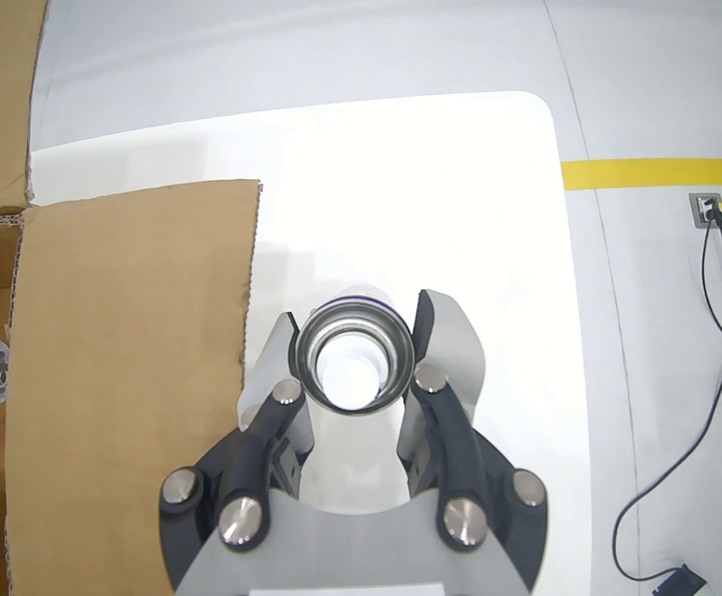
Estimate how far from the lens the point at x=619, y=192 is. In inches, please. Answer: 32.3 in
Let me know the depth of the point at x=507, y=405. In inches, please. Answer: 9.8 in
Pick the farther one: the upright metal can @ x=396, y=340 or the point at x=304, y=249. Answer: the point at x=304, y=249
Checking: how far is the point at x=639, y=75 from my camera right now in inches? Answer: 35.4 in
